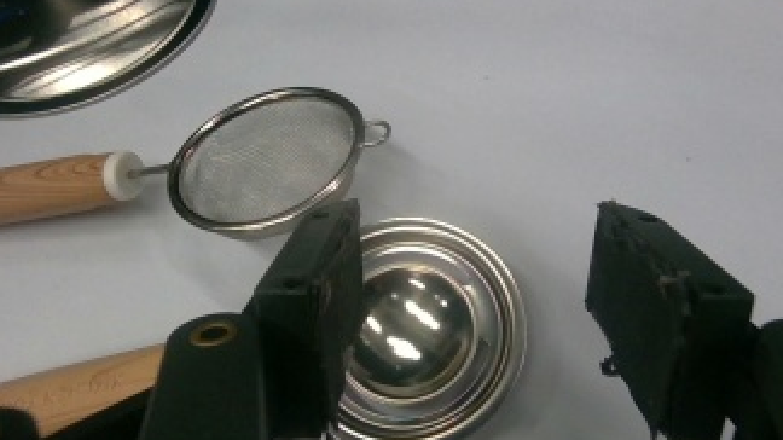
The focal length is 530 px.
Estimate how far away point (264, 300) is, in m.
0.072
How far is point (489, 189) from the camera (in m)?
0.201
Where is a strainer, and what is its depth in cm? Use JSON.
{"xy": [264, 165], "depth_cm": 19.2}
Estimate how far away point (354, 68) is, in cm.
23.9
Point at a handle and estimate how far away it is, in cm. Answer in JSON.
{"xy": [73, 184], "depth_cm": 18.1}
